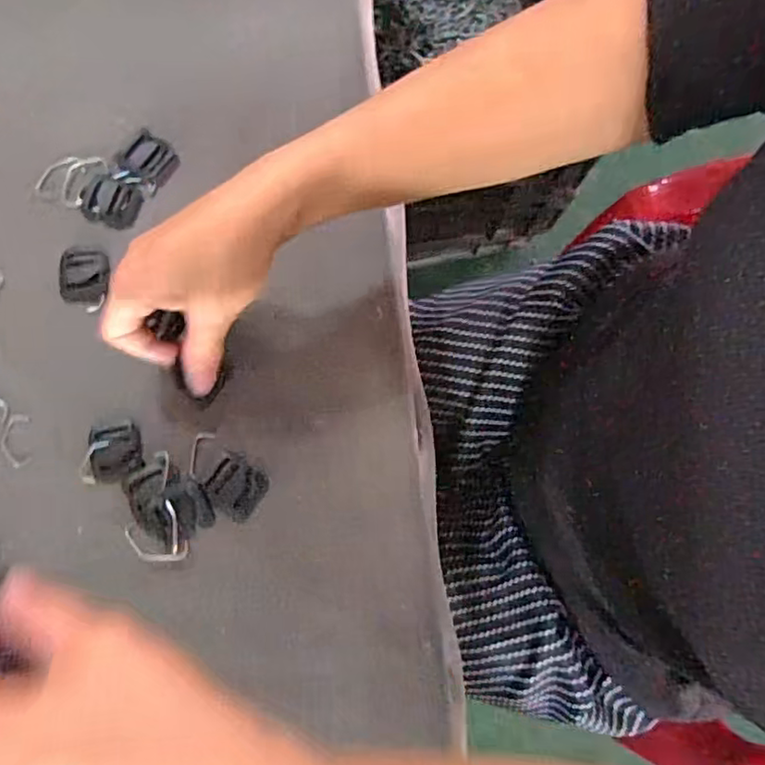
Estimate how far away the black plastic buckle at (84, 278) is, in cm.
39.7
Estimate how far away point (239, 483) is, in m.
0.367
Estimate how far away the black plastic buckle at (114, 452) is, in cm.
37.3
